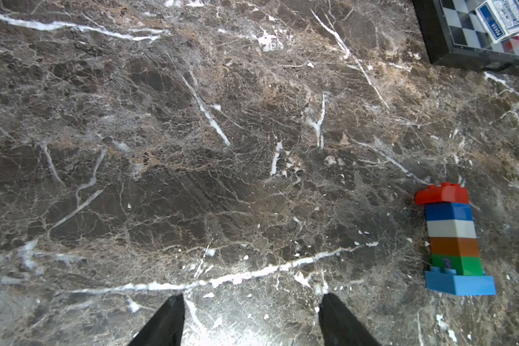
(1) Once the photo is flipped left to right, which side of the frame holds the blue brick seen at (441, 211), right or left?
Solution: Left.
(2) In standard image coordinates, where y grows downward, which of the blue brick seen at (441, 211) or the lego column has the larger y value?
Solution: The lego column.
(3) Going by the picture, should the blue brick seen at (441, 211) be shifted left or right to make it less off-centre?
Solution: Left.
